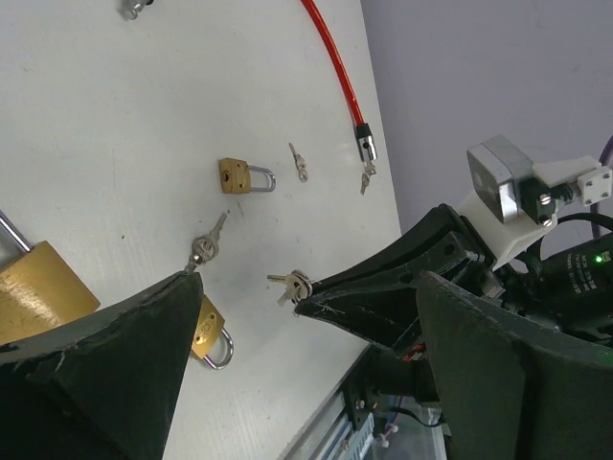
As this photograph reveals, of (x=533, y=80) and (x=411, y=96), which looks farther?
(x=411, y=96)

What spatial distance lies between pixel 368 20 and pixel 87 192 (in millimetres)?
728

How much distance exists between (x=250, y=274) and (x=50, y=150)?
0.185 meters

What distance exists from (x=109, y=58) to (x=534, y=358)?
0.283 m

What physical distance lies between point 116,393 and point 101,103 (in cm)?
21.1

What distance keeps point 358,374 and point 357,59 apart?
1.741 ft

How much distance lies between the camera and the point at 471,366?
9.6 centimetres

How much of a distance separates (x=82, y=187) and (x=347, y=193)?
0.389 m

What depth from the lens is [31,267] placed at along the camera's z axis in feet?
0.587

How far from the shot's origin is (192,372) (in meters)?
0.273

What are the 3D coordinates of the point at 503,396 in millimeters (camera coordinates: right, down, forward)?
(43, 35, 81)

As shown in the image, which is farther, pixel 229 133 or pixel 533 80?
pixel 533 80

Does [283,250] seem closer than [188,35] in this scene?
No

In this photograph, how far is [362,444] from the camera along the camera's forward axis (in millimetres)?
498

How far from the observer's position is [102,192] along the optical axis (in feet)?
0.755

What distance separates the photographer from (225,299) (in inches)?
12.28

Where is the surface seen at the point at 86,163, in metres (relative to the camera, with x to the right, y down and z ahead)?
(-0.133, -0.042, 0.224)

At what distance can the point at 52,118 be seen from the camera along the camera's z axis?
0.689 feet

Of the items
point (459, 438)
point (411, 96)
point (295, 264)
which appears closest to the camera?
point (459, 438)

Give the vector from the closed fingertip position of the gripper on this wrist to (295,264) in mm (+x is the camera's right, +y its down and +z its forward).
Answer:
(-13, 15, 261)

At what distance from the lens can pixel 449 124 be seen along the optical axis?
28.76 inches

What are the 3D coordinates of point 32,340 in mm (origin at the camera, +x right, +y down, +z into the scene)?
(-59, 23, 80)

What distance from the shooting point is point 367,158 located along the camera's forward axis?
62.4 centimetres

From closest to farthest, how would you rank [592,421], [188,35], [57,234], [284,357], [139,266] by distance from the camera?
[592,421]
[57,234]
[139,266]
[188,35]
[284,357]

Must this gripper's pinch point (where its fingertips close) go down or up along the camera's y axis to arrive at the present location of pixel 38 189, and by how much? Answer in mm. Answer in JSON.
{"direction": "up", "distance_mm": 42}

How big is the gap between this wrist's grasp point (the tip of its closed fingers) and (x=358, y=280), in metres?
0.120

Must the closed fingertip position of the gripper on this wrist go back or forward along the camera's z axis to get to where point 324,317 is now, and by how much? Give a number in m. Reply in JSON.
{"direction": "forward", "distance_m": 0.122}
